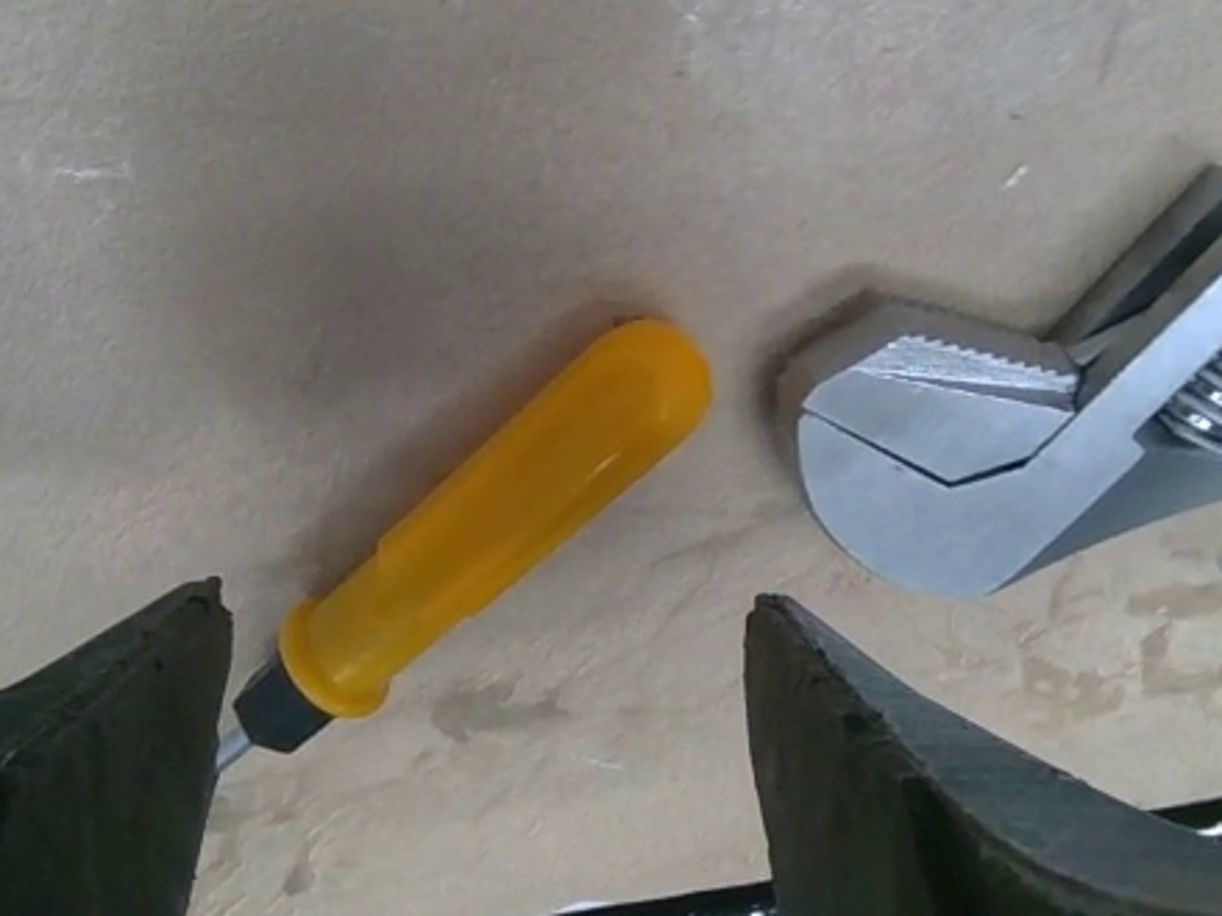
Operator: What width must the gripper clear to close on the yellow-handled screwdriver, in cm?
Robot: 1.7 centimetres.
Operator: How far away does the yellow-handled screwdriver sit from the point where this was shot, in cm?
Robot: 15.7 centimetres.
